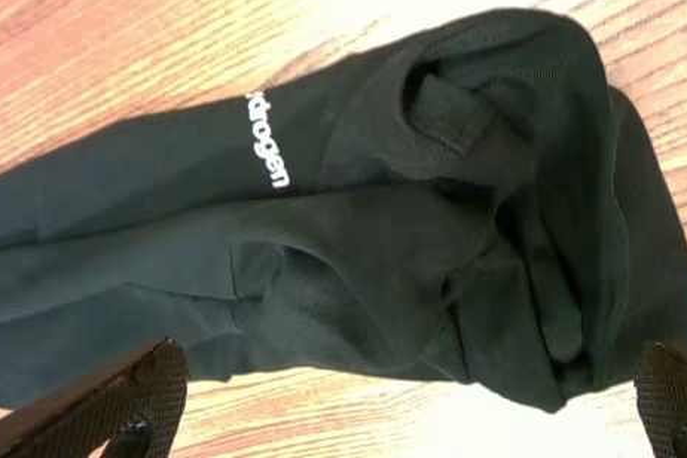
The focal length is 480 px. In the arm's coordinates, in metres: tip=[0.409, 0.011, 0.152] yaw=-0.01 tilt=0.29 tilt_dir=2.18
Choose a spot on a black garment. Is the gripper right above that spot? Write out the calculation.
Black garment: pixel (463, 252)
Spot straight below the gripper: (462, 205)
Error right in the picture: about 0.001 m
Error up in the picture: about -0.022 m
Picture right, in the arm's axes = (cos(yaw), sin(yaw)) = (cos(-0.01), sin(-0.01)) = (1.000, -0.010)
Picture up, in the arm's axes = (-sin(yaw), cos(yaw)) = (0.010, 1.000)
Move = error right * picture right + error up * picture up = 0.001 * (1.000, -0.010) + (-0.022) * (0.010, 1.000) = (0.001, -0.022) m
Target = tip + move = (0.409, 0.011) + (0.001, -0.022) = (0.410, -0.011) m
Length of the move = sqrt(0.001^2 + (-0.022)^2) = 0.022 m
Lined up (within 0.02 m)? 0.022 >= 0.02, so no
